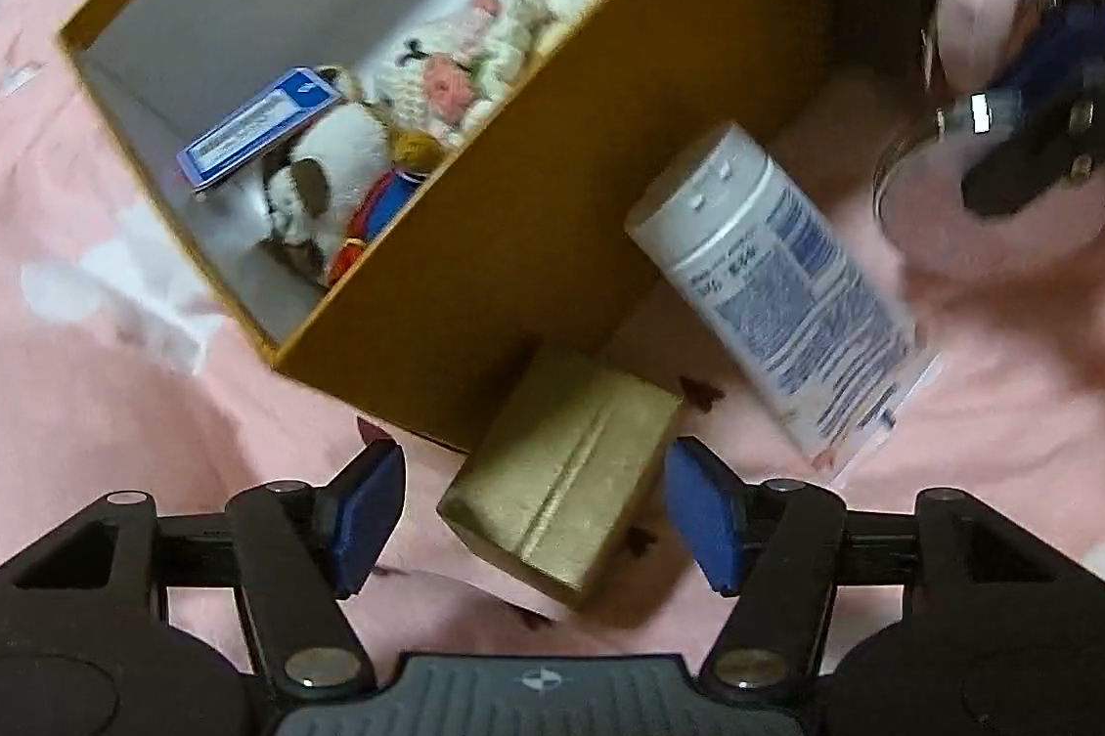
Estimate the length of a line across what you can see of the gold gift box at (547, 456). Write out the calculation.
Physical size ≈ 4.4 cm
Opposite edges: (492, 422), (638, 514)
Size in the image = √((638 − 492)² + (514 − 422)²) = 173 px
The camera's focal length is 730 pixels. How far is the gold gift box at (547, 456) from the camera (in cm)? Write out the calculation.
Depth = focal length × physical size ÷ size in the image = 730 × 4.4 ÷ 173 = 18.6 cm
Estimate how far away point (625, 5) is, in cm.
14.6
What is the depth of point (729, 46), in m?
0.185
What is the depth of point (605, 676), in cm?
5.7
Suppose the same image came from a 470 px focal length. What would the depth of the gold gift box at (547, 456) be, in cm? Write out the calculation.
Depth = focal length × physical size ÷ size in the image = 470 × 4.4 ÷ 173 = 12.0 cm
